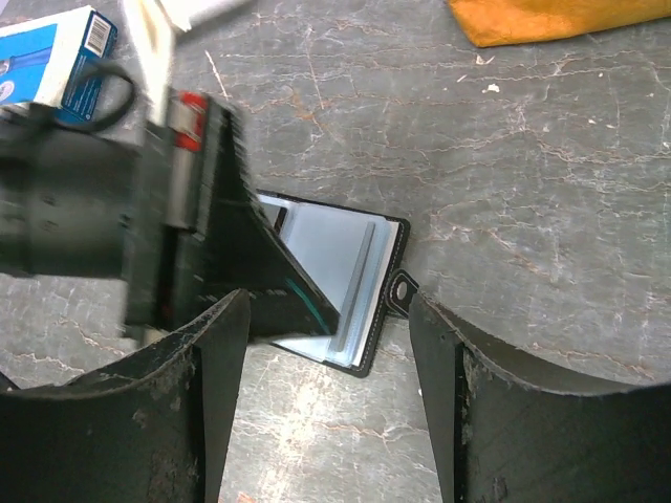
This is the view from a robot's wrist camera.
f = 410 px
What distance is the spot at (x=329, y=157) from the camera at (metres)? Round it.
The depth is 0.30m.
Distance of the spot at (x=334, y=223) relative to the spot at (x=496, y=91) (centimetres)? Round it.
Close to 14cm.
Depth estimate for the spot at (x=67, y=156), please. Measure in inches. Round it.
Close to 6in.
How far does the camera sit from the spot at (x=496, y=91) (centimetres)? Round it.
About 27cm from the camera.
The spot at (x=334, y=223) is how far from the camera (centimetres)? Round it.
The depth is 28cm.
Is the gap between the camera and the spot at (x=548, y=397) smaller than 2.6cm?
No
